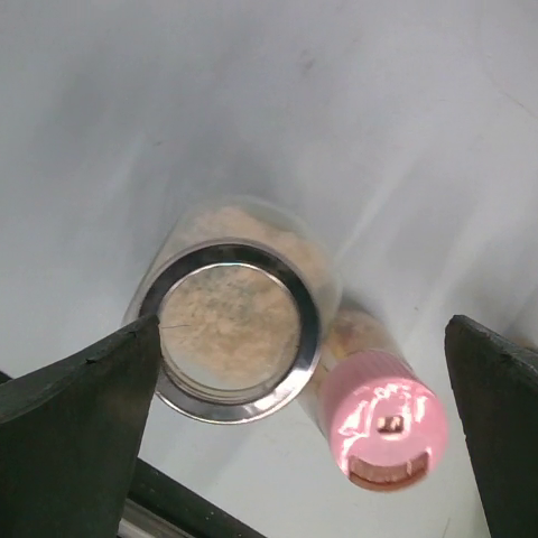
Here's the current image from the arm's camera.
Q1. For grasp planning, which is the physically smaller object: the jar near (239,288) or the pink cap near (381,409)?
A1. pink cap

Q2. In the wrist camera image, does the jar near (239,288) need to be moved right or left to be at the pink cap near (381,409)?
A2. right

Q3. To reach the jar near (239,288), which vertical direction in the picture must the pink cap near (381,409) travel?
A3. up

